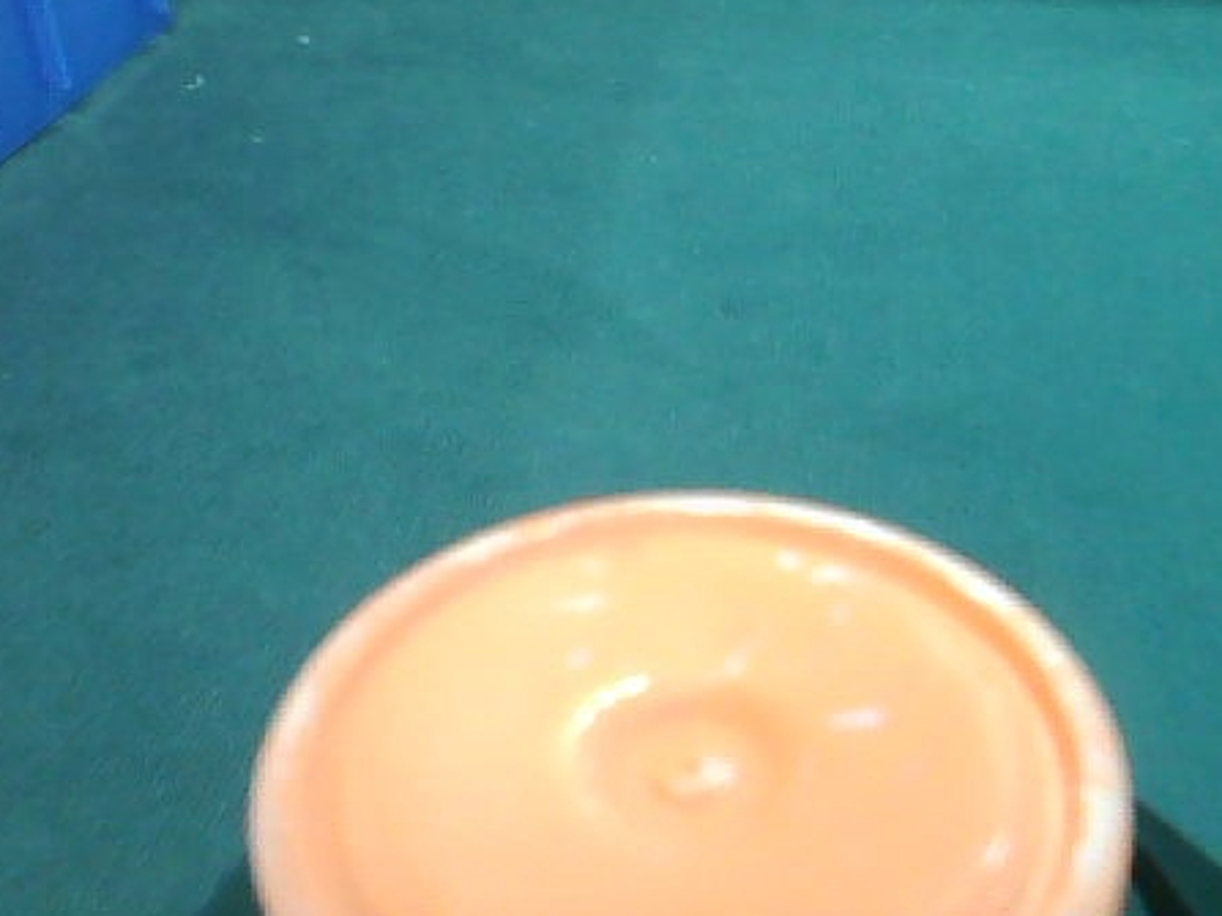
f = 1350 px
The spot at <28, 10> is 50 millimetres above the tabletop.
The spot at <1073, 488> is 0 millimetres above the tabletop.
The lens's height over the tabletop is 266 millimetres.
